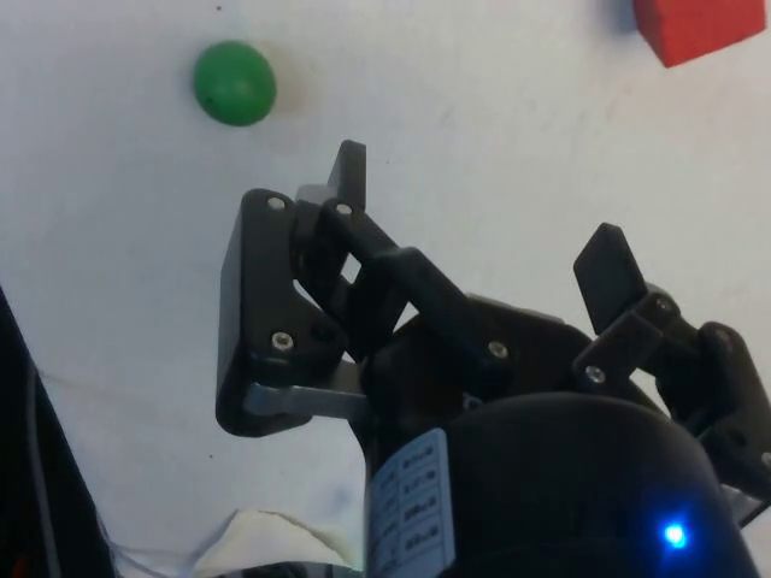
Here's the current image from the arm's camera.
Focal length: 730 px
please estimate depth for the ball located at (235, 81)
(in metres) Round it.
About 0.38 metres
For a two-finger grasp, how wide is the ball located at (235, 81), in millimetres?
About 42 millimetres
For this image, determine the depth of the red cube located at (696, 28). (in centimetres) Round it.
About 36 centimetres
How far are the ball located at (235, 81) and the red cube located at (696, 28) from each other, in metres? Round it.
About 0.23 metres
